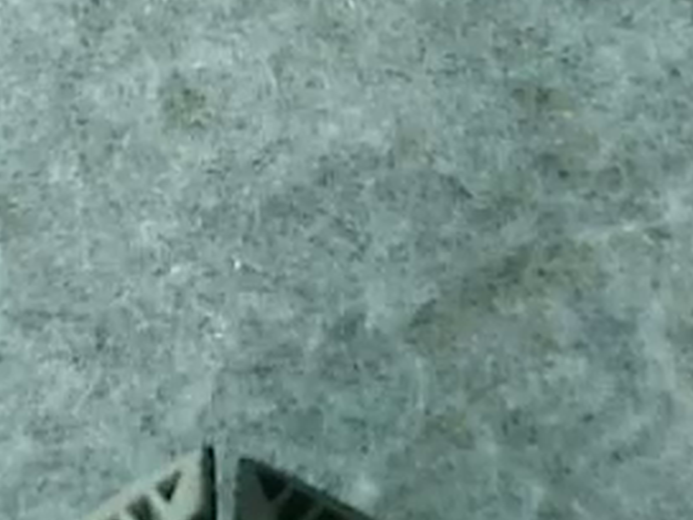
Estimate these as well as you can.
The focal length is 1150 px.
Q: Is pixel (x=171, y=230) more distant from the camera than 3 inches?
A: yes
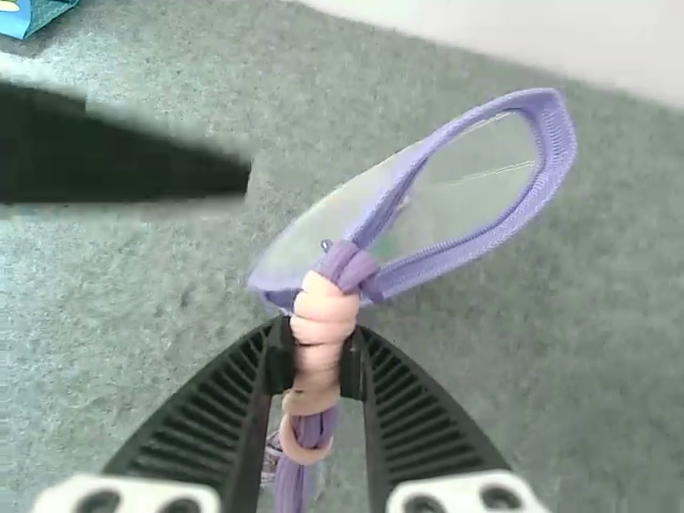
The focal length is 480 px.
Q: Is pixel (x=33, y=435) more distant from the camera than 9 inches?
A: yes
